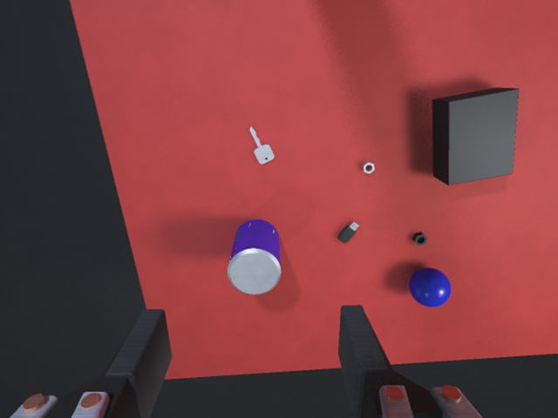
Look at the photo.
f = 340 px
1. depth from camera for the ball @ (430,287)
About 538 millimetres
2. depth from camera for the box @ (474,135)
About 459 millimetres
3. depth from camera for the nut @ (371,167)
About 518 millimetres
4. depth from camera for the can @ (255,258)
About 451 millimetres
5. depth from camera for pixel (73,192)
About 1227 millimetres
